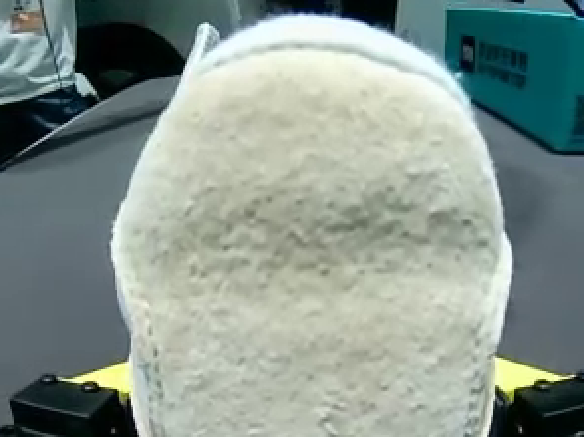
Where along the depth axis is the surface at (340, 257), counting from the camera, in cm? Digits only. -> 6.1
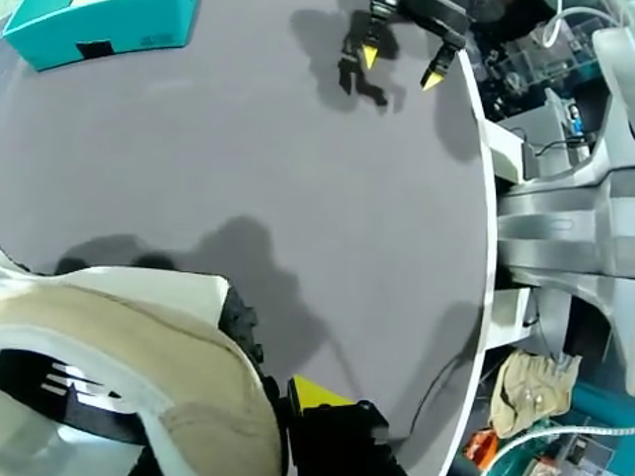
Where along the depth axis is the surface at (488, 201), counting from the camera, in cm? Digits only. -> 56.6
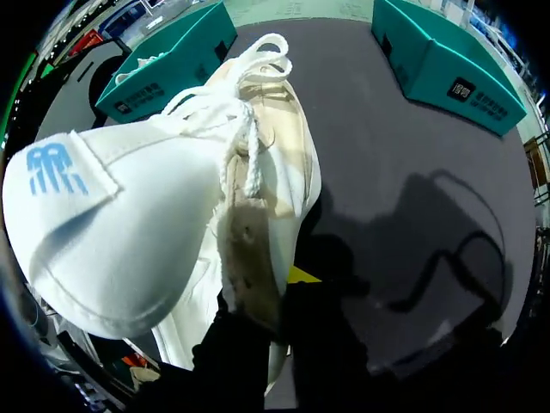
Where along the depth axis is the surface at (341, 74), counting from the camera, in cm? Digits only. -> 27.2
